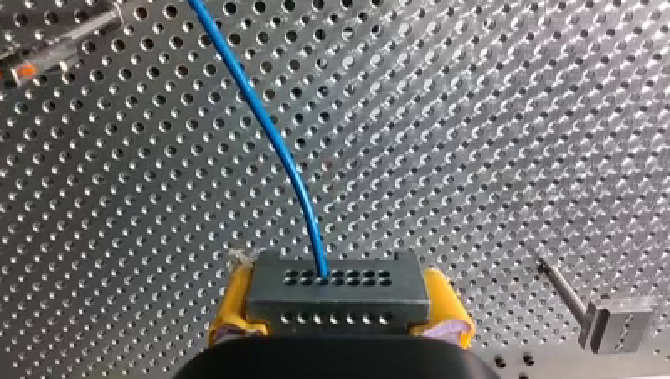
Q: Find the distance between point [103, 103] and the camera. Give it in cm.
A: 37.3 centimeters.
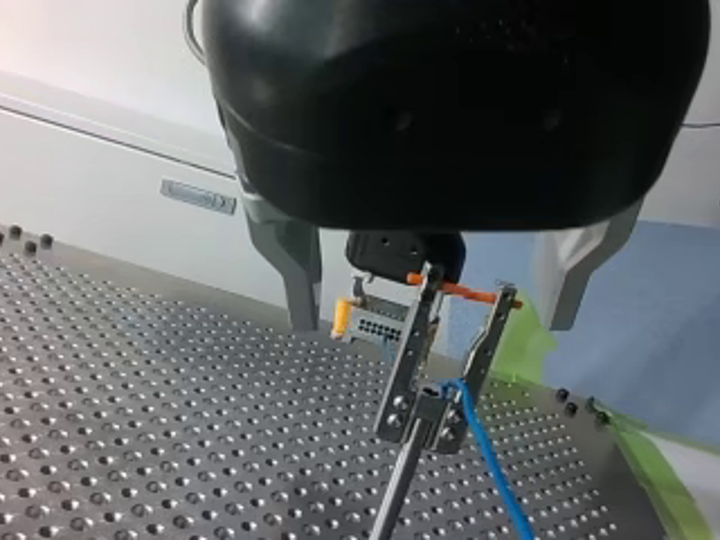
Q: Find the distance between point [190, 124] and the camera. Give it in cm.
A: 129.9 centimeters.
